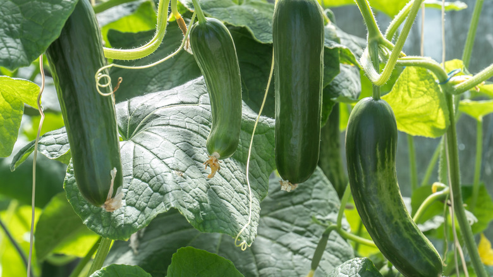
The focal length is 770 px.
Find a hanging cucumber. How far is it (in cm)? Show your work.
Pixel: (219, 86)
Edge pixels: (196, 6), (219, 167)
Apparent span = sqrt((219 - 196)^2 + (167 - 6)^2) = 163 px
True span ≈ 13.2 cm
Depth = focal length * true span / apparent span = 770 * 13.2 / 163 = 62.4 cm
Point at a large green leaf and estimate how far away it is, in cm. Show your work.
Pixel: (175, 167)
Edge pixels: (12, 163), (273, 167)
Apparent span = sqrt((273 - 12)^2 + (167 - 163)^2) = 261 px
True span ≈ 24.2 cm
Depth = focal length * true span / apparent span = 770 * 24.2 / 261 = 71.4 cm
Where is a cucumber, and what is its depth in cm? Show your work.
Pixel: (385, 190)
Edge pixels: (357, 104), (413, 276)
Apparent span = sqrt((413 - 357)^2 + (276 - 104)^2) = 181 px
True span ≈ 14.8 cm
Depth = focal length * true span / apparent span = 770 * 14.8 / 181 = 63.0 cm
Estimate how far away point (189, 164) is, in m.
0.710
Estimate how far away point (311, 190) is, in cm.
97.5
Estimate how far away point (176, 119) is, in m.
0.753
